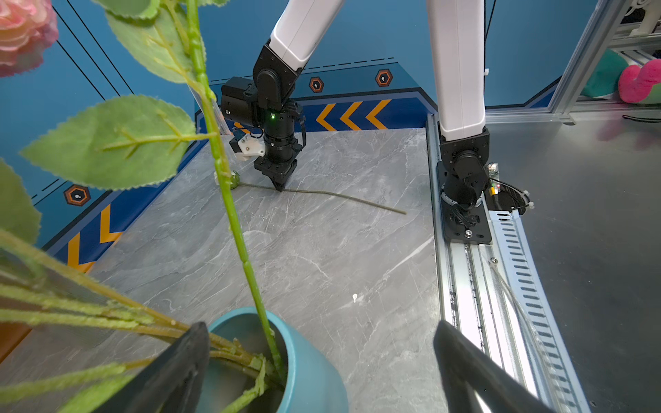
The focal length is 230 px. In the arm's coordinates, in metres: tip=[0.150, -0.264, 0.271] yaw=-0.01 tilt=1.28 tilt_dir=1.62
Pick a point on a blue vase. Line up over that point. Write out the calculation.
Blue vase: pixel (315, 392)
Going straight down, the gripper lands: below the picture
Offset right in the picture ≈ -0.020 m
Offset up in the picture ≈ -0.003 m
Picture right, in the arm's axes = (cos(yaw), sin(yaw)) = (cos(-0.01), sin(-0.01)) = (1.000, -0.010)
Picture up, in the arm's axes = (-sin(yaw), cos(yaw)) = (0.010, 1.000)
Move = offset right * picture right + offset up * picture up = -0.020 * (1.000, -0.010) + (-0.003) * (0.010, 1.000) = (-0.020, -0.003) m
Goal = tip + move = (0.150, -0.264) + (-0.020, -0.003) = (0.130, -0.267) m
Length of the move = sqrt((-0.020)^2 + (-0.003)^2) = 0.02022 m
Already lined up (within 0.02 m)? 0.02022 >= 0.02, so no
